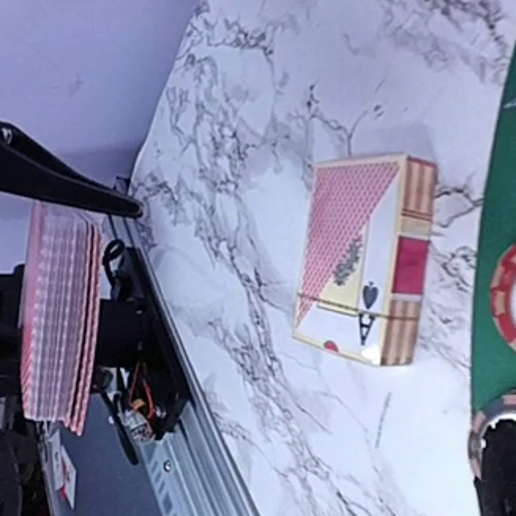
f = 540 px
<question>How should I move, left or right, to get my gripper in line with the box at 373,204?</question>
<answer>Right.</answer>
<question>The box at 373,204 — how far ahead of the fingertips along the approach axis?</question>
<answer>About 5.7 in.</answer>
